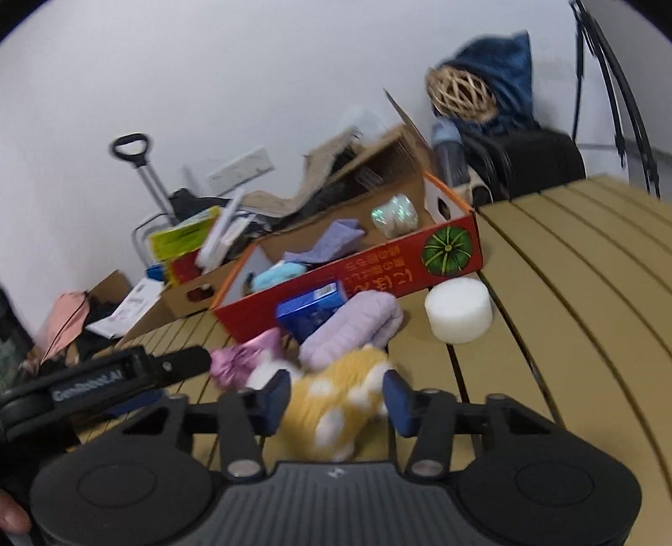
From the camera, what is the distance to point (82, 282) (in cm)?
133.7

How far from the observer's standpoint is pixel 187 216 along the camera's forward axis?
2.809 ft

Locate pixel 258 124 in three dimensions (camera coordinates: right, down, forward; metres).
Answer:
(-0.266, -0.602, 0.901)

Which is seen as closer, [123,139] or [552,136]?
[552,136]

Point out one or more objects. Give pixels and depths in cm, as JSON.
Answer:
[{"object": "red box", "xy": [378, 273], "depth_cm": 32.5}, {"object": "white foam cylinder", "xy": [458, 311], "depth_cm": 24.3}, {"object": "bow", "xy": [240, 361], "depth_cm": 30.5}, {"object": "lilac roll", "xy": [353, 328], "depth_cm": 27.9}]

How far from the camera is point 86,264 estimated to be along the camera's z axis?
1.268 metres

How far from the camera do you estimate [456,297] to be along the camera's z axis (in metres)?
0.253

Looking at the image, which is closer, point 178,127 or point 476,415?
point 476,415

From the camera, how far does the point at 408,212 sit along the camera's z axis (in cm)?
43.5

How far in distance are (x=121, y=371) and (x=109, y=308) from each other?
1.573 meters

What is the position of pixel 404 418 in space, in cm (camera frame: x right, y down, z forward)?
(2.2, 3.8, 9.8)

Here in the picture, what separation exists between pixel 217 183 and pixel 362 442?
1.082 m

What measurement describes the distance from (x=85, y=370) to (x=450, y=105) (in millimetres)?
916

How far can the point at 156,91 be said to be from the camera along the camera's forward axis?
817mm

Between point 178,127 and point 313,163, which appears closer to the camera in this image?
point 313,163

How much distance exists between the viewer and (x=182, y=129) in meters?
0.912

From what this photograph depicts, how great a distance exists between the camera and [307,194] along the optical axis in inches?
22.41

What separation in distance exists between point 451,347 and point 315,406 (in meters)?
0.134
